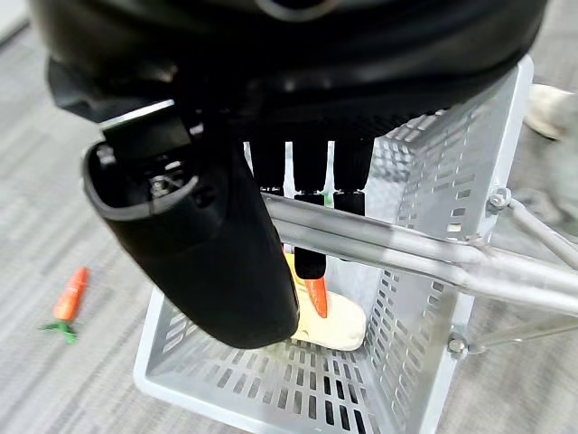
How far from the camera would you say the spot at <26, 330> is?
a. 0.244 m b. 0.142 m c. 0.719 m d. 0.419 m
c
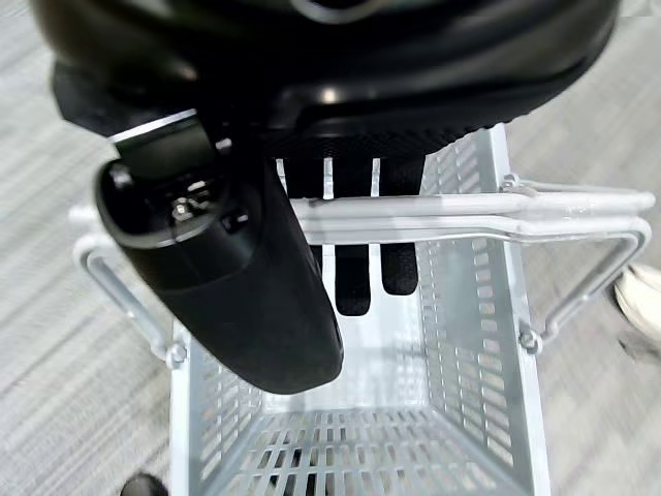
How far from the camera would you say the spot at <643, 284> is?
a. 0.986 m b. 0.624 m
b
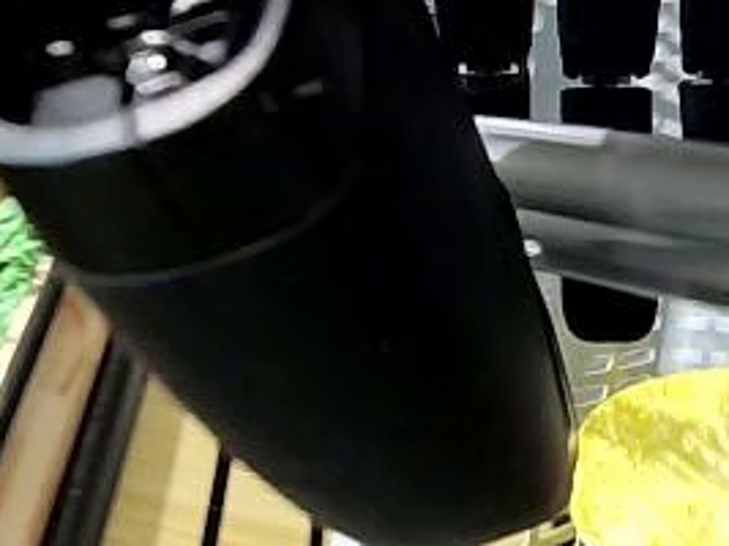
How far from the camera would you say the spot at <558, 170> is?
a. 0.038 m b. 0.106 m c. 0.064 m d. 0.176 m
b
